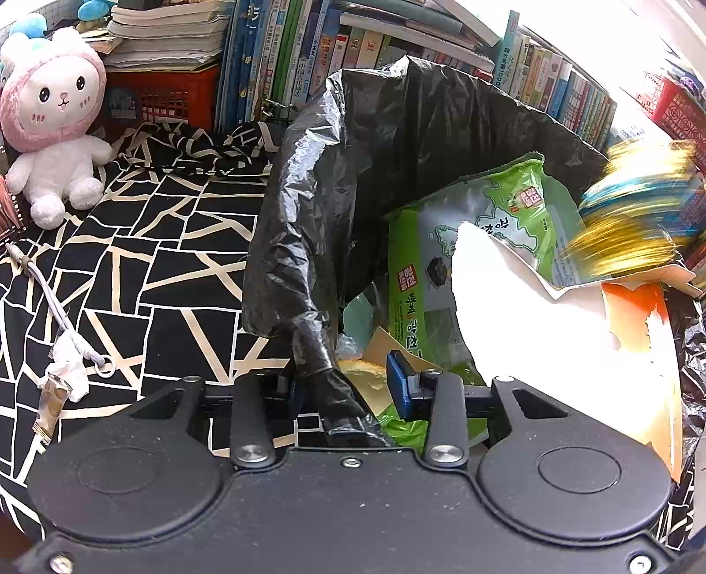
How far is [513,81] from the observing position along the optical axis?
0.358 meters

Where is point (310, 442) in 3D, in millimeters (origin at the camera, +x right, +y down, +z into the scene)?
(-35, 145, 263)

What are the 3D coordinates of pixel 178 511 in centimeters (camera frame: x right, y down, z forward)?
(-2.9, 3.9, 3.9)

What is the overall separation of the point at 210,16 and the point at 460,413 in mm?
459

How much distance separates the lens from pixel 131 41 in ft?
0.981

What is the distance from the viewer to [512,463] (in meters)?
0.052

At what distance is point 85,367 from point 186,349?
4.47 inches

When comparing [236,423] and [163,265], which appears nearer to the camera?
[236,423]

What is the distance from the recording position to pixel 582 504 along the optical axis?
0.120 feet

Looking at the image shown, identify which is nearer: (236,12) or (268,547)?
(268,547)

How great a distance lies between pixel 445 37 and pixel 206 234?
0.380 m

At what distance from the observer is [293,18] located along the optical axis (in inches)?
12.53

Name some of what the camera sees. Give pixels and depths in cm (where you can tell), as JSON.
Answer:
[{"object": "crumpled white scrap", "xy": [66, 362]}, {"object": "pink plush rabbit", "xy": [53, 124]}, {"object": "black trash bag", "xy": [397, 133]}, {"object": "green snack packet", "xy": [486, 221]}, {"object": "black-and-white patterned cloth", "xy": [155, 265], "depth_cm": 31.7}, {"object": "red basket", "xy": [163, 97], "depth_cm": 38.3}]

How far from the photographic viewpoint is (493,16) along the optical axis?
28.5 centimetres

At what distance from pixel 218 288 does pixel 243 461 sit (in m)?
0.290

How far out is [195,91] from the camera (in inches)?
14.66

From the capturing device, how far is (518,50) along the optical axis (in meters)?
0.322

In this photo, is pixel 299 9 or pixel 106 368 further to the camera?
pixel 299 9
